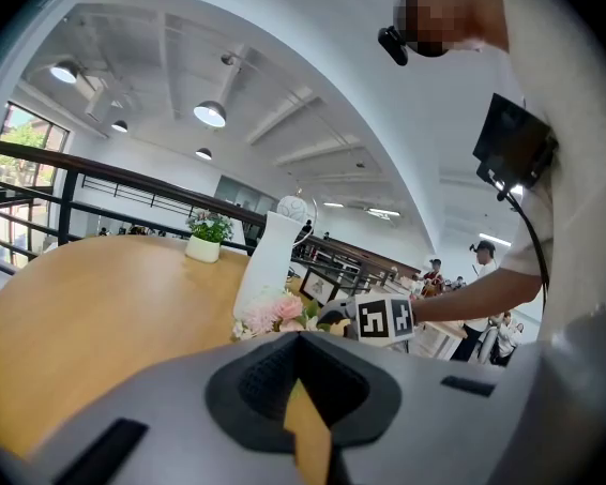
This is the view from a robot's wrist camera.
[request] Please compute the straight-line distance between the bouquet at (273, 315) and point (257, 140). Use a full sentence.
[reply] distance from the bouquet at (273, 315) to point (257, 140) is roughly 596cm
[request] What's the camera depth reading for the bouquet at (273, 315)? Use a full sentence.
[reply] From the lens, the bouquet at (273, 315) is about 22cm away.
[request] ok so point (246, 318) and point (269, 260), which one is further away from the camera in this shot
Use a full sentence.
[reply] Depth comparison of point (246, 318) and point (269, 260): the farther is point (269, 260).
